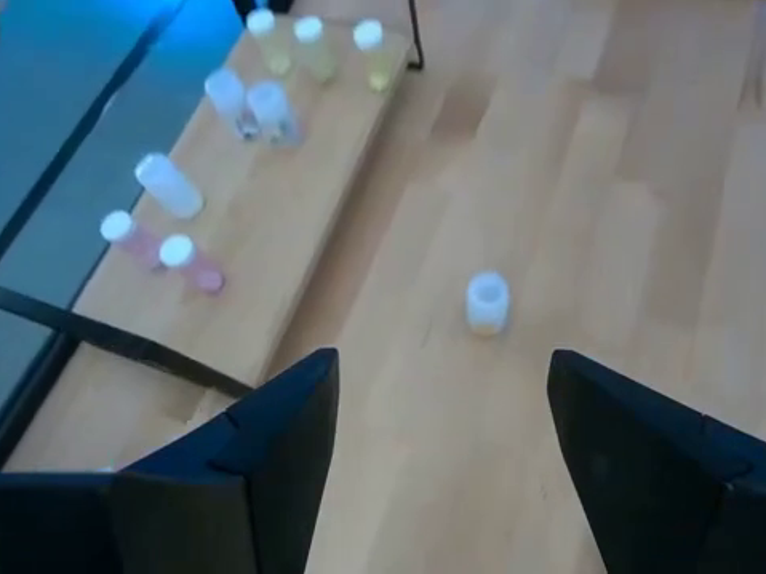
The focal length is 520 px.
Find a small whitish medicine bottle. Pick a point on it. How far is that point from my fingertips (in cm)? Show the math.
Where the fingertips would meet: pixel (444, 381), depth ≈ 11.0 cm
Small whitish medicine bottle: pixel (162, 179), depth ≈ 44.1 cm
Ahead = object depth − fingertip depth = 44.1 − 11.0 = 33.1 cm
Right of the fingertips ≈ -21.1 cm
Down from the fingertips ≈ -11.4 cm
Straight-line distance = √(ahead² + right² + down²) = √(33.1² + (-21.1)² + (-11.4)²) = 40.9 cm
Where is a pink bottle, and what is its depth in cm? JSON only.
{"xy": [123, 232], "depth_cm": 41.7}
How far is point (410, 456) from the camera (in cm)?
41.8
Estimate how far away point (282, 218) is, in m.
0.474
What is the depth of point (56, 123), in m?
1.944
